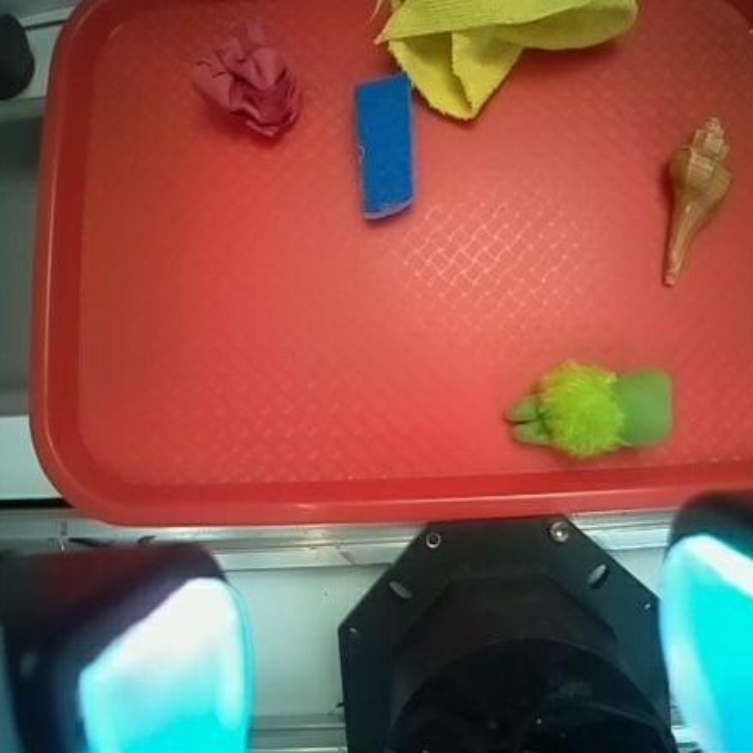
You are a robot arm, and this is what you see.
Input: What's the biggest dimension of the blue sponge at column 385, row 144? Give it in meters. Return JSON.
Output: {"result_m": 0.07}
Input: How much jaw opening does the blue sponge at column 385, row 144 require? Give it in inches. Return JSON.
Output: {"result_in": 1}
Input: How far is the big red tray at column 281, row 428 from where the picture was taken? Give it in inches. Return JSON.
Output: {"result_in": 11}
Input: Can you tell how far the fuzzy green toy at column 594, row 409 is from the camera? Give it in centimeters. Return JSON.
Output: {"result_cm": 25}
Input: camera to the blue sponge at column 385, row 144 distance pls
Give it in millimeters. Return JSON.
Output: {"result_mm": 274}
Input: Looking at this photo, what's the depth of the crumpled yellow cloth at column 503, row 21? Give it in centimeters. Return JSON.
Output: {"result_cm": 26}
